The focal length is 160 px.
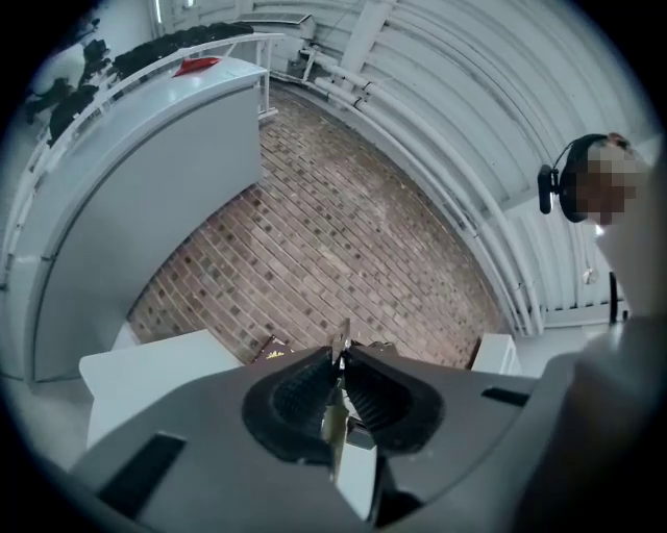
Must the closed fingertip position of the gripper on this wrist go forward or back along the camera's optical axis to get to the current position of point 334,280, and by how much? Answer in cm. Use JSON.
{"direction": "forward", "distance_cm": 72.4}

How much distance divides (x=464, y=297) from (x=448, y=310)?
27.1 centimetres

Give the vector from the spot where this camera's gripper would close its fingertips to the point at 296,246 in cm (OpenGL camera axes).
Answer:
(-21.5, 15.9, -70.3)

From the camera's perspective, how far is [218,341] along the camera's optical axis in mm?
593

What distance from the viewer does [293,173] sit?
2.954 ft

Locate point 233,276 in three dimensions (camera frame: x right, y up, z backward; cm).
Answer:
(-49.6, -5.1, -68.9)

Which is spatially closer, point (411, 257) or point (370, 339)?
point (370, 339)

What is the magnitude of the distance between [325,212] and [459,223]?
1.29 m

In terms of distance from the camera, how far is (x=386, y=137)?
1035 mm

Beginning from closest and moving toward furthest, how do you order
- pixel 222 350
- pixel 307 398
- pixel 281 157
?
1. pixel 307 398
2. pixel 222 350
3. pixel 281 157

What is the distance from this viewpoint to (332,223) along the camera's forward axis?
2.965 ft

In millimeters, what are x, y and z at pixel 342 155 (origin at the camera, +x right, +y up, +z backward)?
(52, 847, -1055)

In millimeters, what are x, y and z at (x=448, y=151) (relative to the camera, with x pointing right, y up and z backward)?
(829, 843, -848)

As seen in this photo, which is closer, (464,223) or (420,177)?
(464,223)

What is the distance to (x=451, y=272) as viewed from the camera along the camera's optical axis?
1135mm

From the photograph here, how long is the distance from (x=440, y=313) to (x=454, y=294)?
0.837ft

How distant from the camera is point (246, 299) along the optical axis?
2.252 feet

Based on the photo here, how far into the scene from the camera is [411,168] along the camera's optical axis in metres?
1.22

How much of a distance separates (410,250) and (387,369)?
1101 millimetres

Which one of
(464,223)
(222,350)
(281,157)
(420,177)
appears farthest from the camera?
(420,177)

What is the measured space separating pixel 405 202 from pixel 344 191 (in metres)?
0.52

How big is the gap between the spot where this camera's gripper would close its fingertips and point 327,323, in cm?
71.0

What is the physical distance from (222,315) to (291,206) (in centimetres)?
68.1

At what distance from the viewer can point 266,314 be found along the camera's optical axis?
2.294 feet

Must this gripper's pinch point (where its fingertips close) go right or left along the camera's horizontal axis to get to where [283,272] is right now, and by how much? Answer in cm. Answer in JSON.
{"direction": "left", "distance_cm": 26.8}

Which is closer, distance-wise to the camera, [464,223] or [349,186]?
[349,186]

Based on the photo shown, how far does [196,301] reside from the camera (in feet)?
1.99
